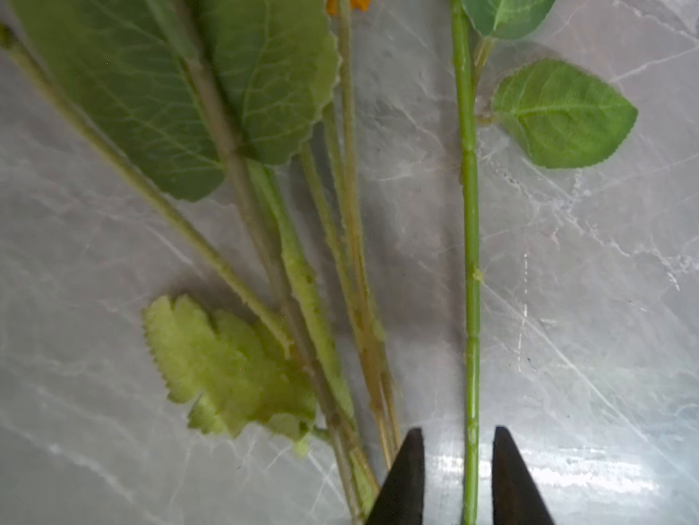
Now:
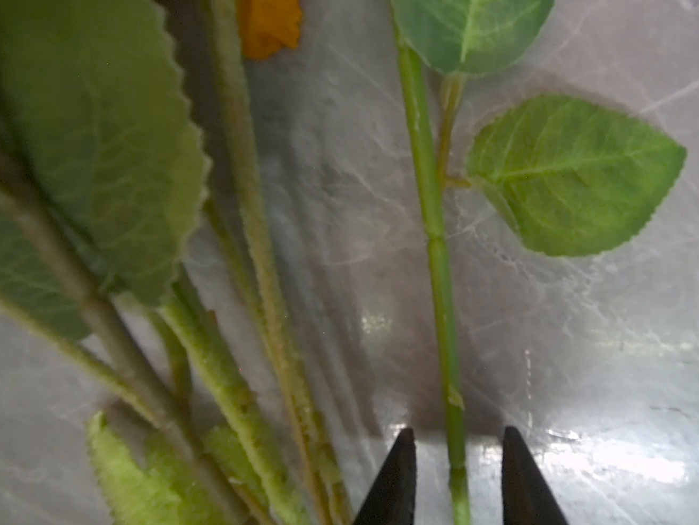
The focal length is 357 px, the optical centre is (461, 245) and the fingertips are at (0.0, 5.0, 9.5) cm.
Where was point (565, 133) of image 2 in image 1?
[561, 86]
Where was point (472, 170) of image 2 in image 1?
[497, 106]
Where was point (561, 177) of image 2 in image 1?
[558, 114]
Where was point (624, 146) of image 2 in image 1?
[598, 101]
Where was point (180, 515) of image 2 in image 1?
[245, 371]
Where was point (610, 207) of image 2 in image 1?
[589, 138]
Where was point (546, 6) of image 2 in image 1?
[551, 0]
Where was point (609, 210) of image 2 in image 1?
[589, 140]
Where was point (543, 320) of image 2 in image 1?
[538, 230]
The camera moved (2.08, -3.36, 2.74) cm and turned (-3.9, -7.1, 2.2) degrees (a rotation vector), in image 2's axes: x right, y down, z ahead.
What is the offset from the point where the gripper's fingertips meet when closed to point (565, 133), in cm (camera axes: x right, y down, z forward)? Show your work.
In image 1: (561, 86)
Lens distortion: small
Without the rotation = (561, 86) rotated by (3.9, 7.1, -2.2) degrees = (608, 43)
Shift in y = 43 - 133 = -90 px
Pixels from centre = 43 - 245 = -202 px
Depth = (focal length · move down - pixels from centre · move ahead) / shift = (357 · (-3.36) - (-202) · 2.74) / (-90) = (-1199.52 - (-553.48)) / (-90) = -646.04 / (-90) = 7.2 cm
Right of the camera ≈ 2.1 cm
Down from the camera ≈ -2.1 cm
Offset = (right, down, depth) - fingertips = (2.1, -2.1, 7.2) - (0.0, 5.0, 9.5) = (2.1, -7.1, -2.3) cm
Between the fingers? no
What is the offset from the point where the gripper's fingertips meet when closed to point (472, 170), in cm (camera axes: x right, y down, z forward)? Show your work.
In image 1: (497, 106)
Lens distortion: small
Without the rotation = (497, 106) rotated by (3.9, 7.1, -2.2) degrees = (538, 72)
Shift in y = 72 - 170 = -98 px
Pixels from centre = 72 - 245 = -173 px
Depth = (focal length · move down - pixels from centre · move ahead) / shift = (357 · (-3.36) - (-173) · 2.74) / (-98) = (-1199.52 - (-474.02)) / (-98) = -725.5 / (-98) = 7.4 cm
Right of the camera = (x - centre x) · depth / focal length = (472 - 461) · 7.4 / 357 = 0.2 cm
Down from the camera = (y - centre y) · depth / focal length = (170 - 245) · 7.4 / 357 = -1.6 cm
Offset = (right, down, depth) - fingertips = (0.2, -1.6, 7.4) - (0.0, 5.0, 9.5) = (0.2, -6.6, -2.1) cm
Between the fingers? no
